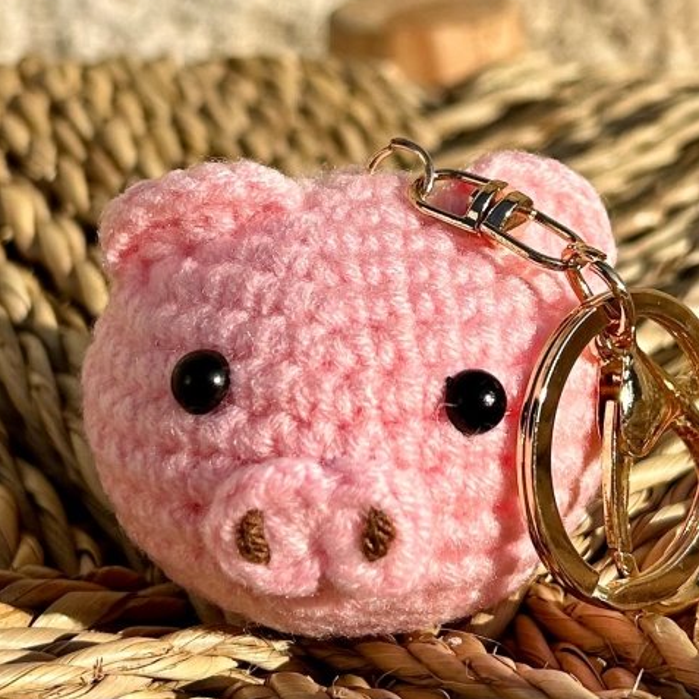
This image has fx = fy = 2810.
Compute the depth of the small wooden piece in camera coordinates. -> About 408 mm.
